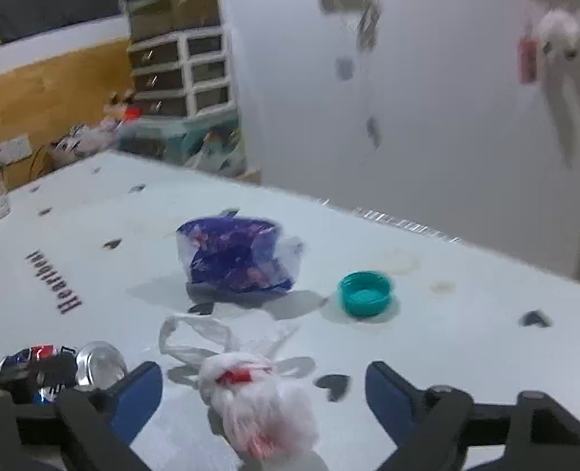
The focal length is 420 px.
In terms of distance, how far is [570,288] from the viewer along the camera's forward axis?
35.1cm

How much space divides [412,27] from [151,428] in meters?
0.963

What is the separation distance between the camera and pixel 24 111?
1334 millimetres

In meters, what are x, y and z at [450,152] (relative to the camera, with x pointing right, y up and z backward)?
(0.389, 0.204, -0.956)

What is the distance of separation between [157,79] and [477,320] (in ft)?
4.261

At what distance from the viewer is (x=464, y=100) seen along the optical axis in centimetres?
87.0

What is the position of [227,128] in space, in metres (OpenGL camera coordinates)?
(-0.214, 0.376, -1.429)

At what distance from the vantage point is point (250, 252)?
0.386m

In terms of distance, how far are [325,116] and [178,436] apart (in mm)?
1060

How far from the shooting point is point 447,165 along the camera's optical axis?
978 mm

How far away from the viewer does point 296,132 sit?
1.294m

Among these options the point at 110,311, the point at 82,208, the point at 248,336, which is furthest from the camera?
the point at 82,208

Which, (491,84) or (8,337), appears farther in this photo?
(491,84)

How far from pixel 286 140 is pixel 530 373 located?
1.155 meters

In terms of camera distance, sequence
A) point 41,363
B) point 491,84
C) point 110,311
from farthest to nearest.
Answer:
point 491,84 → point 110,311 → point 41,363

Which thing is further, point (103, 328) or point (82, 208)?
point (82, 208)

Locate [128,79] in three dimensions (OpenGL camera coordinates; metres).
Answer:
(-0.678, 0.681, -1.616)

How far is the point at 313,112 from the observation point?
1.212 m

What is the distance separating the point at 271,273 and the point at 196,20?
45.61 inches

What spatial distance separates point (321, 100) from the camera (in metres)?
1.169

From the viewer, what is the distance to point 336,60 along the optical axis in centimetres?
107.3

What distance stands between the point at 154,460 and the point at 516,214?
921 millimetres

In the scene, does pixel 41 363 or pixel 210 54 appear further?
pixel 210 54
